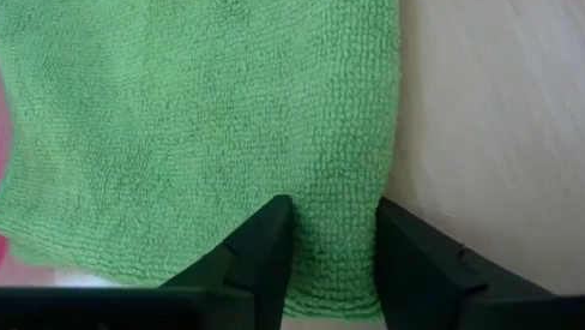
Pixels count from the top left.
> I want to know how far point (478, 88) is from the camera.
Approximately 9.7 centimeters
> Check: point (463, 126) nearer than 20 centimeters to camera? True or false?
True
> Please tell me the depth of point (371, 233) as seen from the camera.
Approximately 9.9 centimeters
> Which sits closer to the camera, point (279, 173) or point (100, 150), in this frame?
Point (279, 173)
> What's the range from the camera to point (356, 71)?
Approximately 10.3 centimeters
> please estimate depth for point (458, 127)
Approximately 9.9 centimeters
